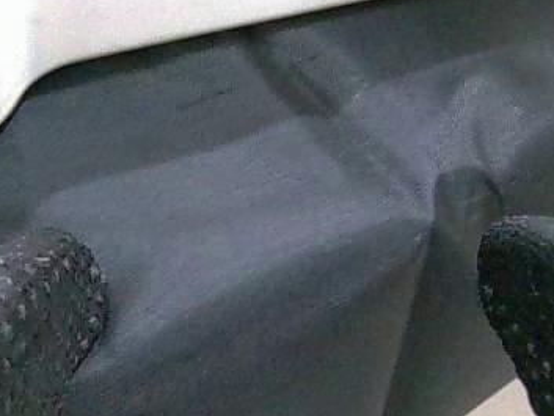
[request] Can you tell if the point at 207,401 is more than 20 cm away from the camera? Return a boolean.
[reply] false
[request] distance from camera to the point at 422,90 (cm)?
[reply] I'd estimate 18.1 cm.
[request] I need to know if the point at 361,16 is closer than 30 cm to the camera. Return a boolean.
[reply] true
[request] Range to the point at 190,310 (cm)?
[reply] About 11.4 cm.
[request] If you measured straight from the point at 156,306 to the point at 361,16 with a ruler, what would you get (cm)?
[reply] About 12.2 cm.
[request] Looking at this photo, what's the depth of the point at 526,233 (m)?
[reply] Approximately 0.092 m.
